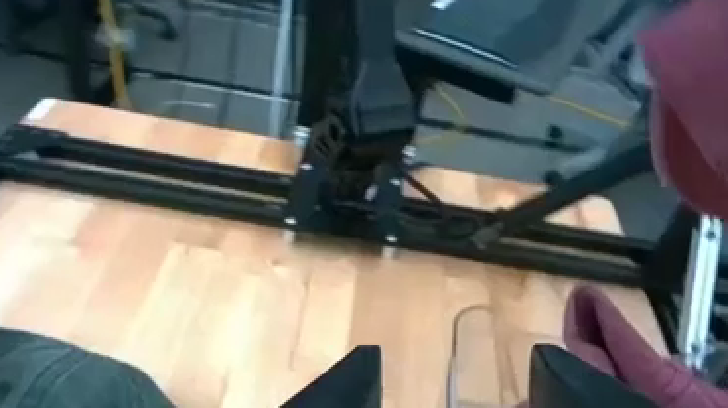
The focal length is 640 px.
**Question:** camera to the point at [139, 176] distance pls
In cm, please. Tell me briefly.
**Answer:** Approximately 70.8 cm.

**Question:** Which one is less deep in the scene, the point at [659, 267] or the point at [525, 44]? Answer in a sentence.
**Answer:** That's the point at [659, 267].

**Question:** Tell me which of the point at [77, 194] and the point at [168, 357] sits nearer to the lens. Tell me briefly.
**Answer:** Should be the point at [168, 357].

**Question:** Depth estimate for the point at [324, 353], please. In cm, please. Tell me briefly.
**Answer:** Approximately 56.1 cm.

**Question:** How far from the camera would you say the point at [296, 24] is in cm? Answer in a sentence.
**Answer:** I'd say 112.8 cm.

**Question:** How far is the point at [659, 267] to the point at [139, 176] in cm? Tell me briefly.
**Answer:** Around 57.8 cm, point to point.

